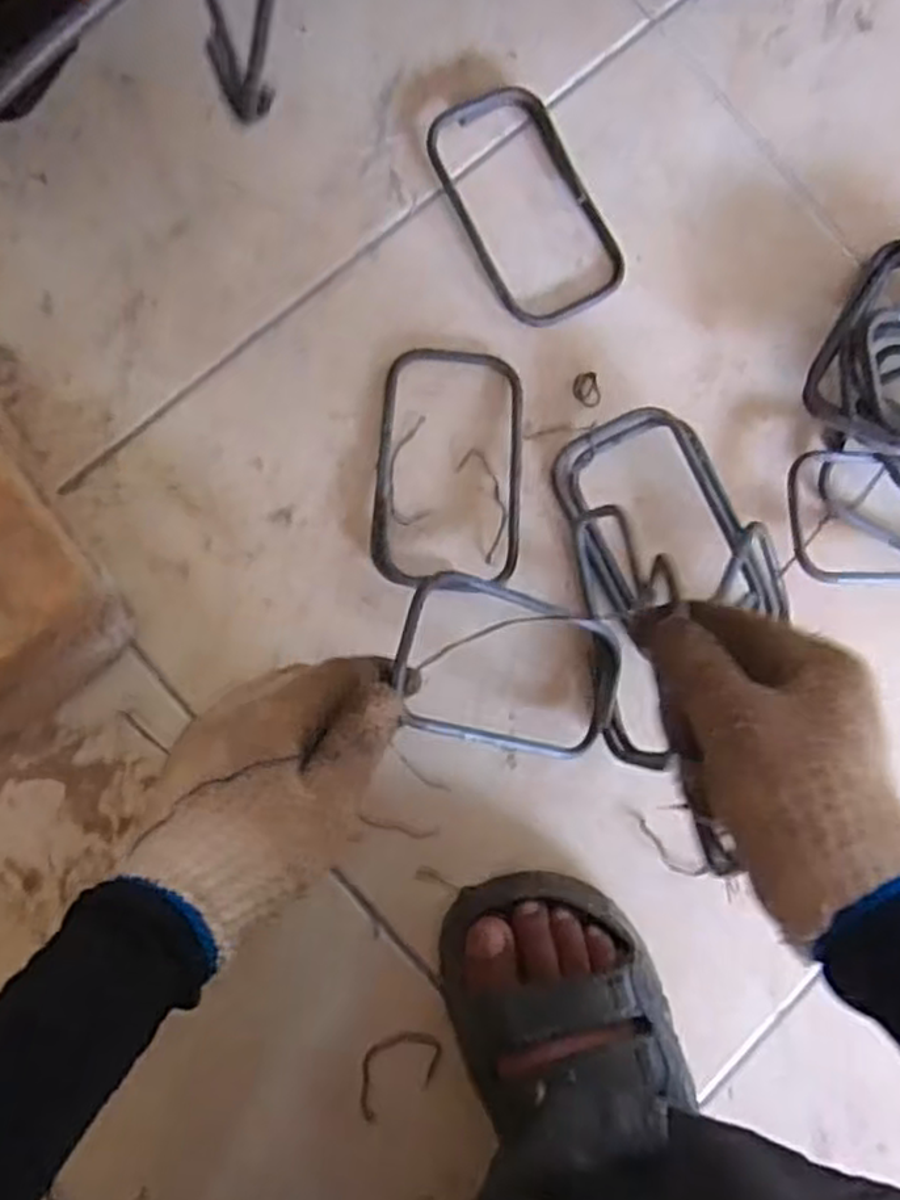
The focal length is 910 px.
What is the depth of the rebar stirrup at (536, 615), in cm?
48.4
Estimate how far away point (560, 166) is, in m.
0.551
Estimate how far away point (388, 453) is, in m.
0.523
